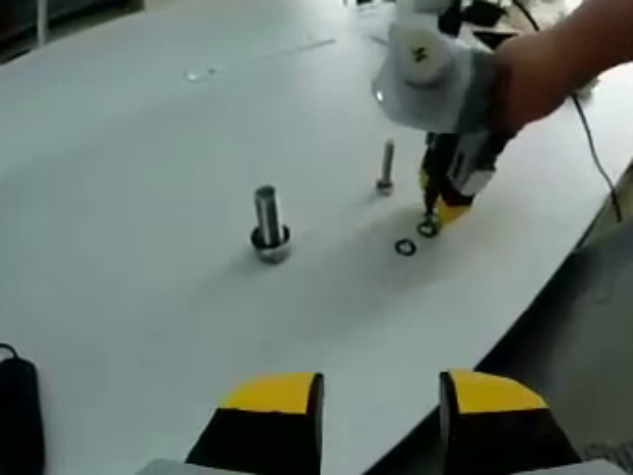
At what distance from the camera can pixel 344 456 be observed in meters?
0.24

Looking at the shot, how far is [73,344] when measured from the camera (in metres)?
0.30

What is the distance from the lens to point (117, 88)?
0.62m

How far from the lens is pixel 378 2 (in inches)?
37.86

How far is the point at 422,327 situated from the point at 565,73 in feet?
0.73

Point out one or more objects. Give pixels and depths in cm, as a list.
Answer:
- table (142, 113): 55.4 cm

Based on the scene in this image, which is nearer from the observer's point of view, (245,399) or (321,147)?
(245,399)

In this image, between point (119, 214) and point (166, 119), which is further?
point (166, 119)

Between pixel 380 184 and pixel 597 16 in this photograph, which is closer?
pixel 597 16

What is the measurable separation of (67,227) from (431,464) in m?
0.42

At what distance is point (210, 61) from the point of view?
2.206 ft

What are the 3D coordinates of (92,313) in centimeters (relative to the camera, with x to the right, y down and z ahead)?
(-20.3, 7.3, 32.0)

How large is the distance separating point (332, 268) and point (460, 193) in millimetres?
129

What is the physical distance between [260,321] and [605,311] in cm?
29.6

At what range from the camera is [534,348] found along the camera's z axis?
0.31 m

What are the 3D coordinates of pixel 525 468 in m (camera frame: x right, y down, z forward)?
(0.038, 0.046, 0.061)

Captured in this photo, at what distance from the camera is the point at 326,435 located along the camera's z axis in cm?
25.4

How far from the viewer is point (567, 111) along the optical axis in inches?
22.25
